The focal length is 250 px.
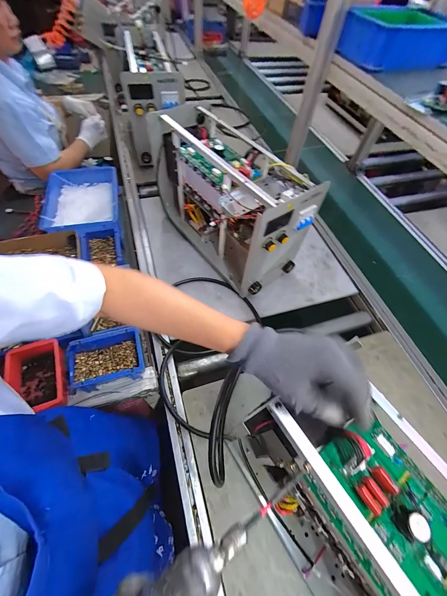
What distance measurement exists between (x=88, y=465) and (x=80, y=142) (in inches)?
44.37

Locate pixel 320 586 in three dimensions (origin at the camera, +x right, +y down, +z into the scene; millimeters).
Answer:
(165, 488, 422)

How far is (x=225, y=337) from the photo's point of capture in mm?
276

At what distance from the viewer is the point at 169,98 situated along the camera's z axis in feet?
2.774

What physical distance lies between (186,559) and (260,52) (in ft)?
8.372

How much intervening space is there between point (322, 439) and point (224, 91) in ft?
6.178

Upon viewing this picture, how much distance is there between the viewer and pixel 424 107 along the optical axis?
0.556m

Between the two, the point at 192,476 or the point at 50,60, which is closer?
the point at 192,476

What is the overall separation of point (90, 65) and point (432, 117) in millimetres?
1798

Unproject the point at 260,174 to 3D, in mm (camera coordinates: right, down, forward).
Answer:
(93, -308, 621)

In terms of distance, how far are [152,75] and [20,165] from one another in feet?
1.937

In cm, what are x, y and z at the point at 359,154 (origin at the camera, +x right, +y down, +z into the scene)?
(59.4, -63.0, 109.4)

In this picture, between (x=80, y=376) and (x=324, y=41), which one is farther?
(x=324, y=41)

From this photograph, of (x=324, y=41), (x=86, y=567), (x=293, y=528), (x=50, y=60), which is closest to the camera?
(x=86, y=567)

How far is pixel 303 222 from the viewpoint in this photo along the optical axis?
58.3cm

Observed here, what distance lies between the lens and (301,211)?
558 millimetres

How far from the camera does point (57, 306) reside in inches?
9.52

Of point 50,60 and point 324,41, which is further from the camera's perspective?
point 50,60

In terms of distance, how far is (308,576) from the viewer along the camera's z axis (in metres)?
0.422

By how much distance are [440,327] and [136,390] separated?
1035 mm

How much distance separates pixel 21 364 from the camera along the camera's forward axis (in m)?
0.543

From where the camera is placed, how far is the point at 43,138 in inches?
36.75

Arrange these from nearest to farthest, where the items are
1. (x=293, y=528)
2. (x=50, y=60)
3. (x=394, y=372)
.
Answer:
(x=293, y=528)
(x=394, y=372)
(x=50, y=60)
